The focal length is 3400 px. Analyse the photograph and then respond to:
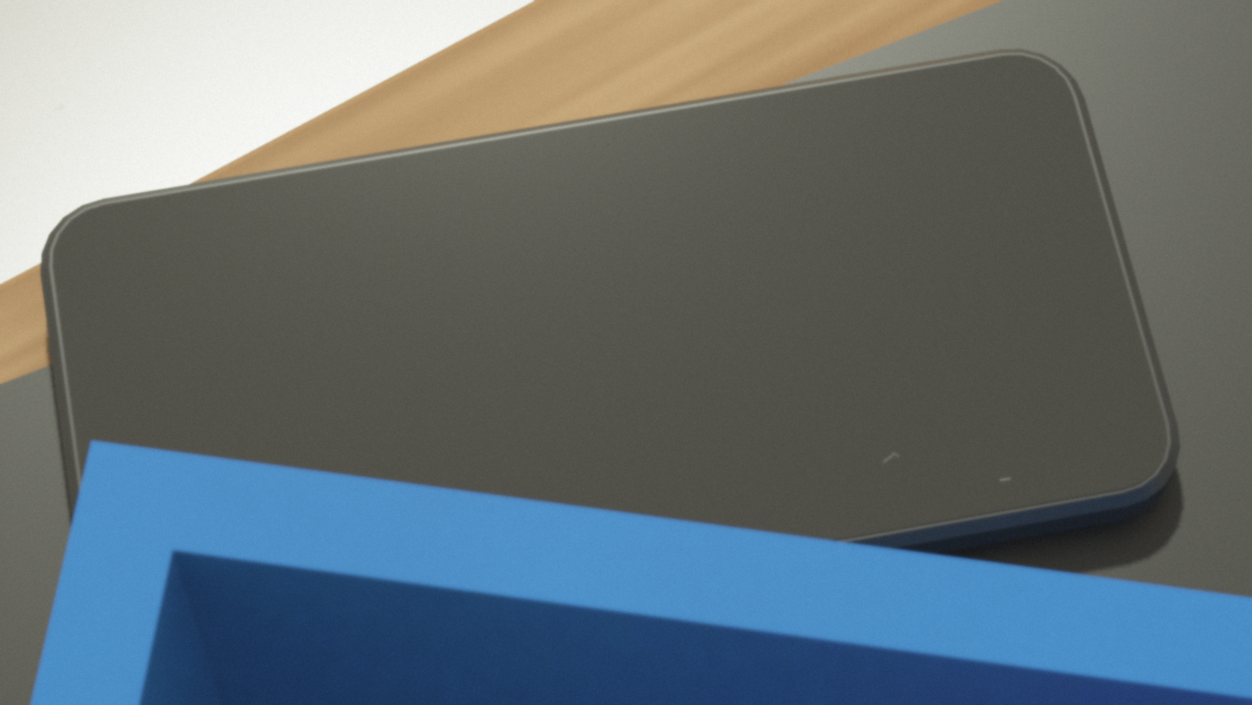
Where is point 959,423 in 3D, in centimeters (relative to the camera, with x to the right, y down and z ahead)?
(4.6, 1.0, 46.7)

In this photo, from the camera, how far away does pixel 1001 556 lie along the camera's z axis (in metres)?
0.47

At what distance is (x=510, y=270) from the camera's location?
47.7 centimetres

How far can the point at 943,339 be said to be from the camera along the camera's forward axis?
47.2 centimetres

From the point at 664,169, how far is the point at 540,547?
0.499 feet

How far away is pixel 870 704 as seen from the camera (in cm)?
35.0

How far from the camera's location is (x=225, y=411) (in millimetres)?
467

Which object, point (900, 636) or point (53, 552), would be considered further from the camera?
point (53, 552)

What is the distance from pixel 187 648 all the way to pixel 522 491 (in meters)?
0.11

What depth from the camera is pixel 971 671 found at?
337 mm

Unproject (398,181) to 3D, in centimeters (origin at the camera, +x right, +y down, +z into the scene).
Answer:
(-3.2, -2.4, 48.3)

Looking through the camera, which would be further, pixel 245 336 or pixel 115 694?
pixel 245 336

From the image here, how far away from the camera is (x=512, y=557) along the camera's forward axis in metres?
0.34

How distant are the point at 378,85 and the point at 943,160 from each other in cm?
8.5

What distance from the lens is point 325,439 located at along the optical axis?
46.6 centimetres

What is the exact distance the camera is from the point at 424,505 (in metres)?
0.34

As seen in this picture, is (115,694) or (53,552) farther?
(53,552)

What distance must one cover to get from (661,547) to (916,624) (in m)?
0.03

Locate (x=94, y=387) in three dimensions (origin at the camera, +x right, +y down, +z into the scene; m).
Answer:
(-0.073, 0.005, 0.469)

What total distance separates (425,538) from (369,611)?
0.040ft

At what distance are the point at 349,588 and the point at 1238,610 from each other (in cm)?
8.9
